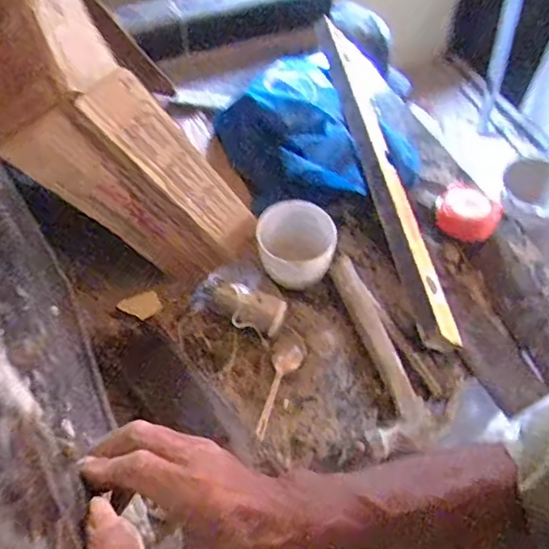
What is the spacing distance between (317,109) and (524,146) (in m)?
1.458

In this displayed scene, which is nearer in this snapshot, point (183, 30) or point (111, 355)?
point (111, 355)

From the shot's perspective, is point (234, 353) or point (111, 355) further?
point (234, 353)

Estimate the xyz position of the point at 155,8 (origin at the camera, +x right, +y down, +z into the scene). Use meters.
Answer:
(-0.199, -0.445, 0.925)

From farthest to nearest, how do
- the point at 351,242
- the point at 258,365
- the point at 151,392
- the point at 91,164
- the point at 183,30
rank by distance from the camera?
the point at 183,30 > the point at 351,242 > the point at 258,365 > the point at 151,392 > the point at 91,164

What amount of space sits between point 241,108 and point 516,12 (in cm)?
141.4

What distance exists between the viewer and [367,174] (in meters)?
0.767

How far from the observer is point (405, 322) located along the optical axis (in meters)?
0.686

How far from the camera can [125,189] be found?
0.575 metres

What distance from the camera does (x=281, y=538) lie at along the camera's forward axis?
34.0 cm

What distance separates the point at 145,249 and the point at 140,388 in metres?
0.158

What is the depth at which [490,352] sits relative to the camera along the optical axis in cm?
68.2

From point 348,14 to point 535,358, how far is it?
82.7 centimetres

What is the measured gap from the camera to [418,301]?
0.693 metres

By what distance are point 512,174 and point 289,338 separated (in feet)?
4.041

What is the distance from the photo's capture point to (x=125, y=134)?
52.5 centimetres

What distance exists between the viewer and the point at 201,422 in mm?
621

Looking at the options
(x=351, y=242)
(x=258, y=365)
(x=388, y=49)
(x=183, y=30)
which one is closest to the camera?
(x=258, y=365)

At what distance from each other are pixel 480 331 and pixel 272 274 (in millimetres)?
267

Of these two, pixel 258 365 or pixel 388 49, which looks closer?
pixel 258 365

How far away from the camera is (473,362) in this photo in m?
0.675

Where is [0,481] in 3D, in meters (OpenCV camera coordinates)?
(-0.096, 0.073, 0.206)

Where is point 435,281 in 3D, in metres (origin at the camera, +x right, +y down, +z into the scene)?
(0.204, 0.009, 0.709)
